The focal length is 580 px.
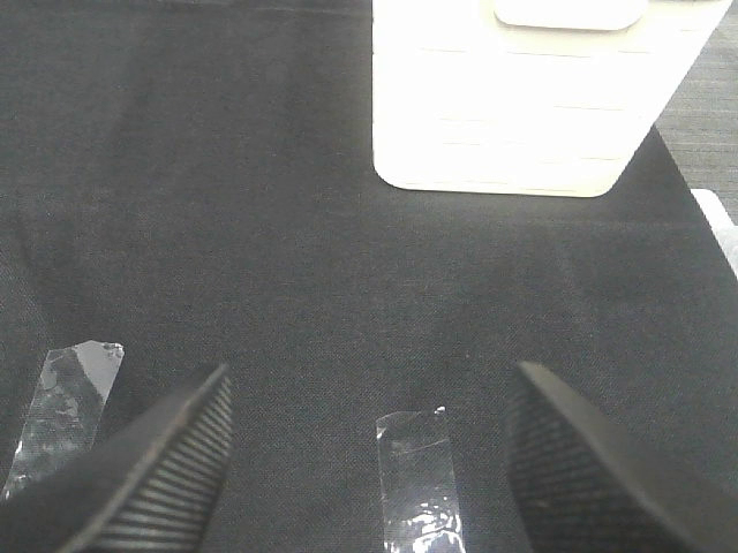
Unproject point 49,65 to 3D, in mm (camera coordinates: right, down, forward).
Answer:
(-314, -188, 572)

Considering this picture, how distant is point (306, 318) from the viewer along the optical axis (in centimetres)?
40.4

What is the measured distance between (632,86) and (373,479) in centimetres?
30.6

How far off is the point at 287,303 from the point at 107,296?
12.6 centimetres

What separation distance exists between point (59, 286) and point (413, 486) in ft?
0.919

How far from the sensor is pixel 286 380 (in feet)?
1.227

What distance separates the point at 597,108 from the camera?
0.409 meters

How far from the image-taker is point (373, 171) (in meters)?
0.499

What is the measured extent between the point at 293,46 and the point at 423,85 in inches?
10.45

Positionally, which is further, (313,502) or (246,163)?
(246,163)

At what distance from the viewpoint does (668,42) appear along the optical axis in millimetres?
366

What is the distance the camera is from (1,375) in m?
0.368

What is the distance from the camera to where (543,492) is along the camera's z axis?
10.1cm

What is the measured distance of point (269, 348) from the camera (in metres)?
0.388

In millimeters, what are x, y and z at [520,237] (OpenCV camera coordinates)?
(120, -15, 458)

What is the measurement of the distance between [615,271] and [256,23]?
0.452m

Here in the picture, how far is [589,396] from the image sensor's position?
1.237 ft

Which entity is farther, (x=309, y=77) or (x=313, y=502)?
(x=309, y=77)

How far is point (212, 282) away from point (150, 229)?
7.4cm

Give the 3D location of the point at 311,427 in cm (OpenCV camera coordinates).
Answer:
(-3.5, 10.5, 35.5)

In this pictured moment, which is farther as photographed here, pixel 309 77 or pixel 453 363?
pixel 309 77
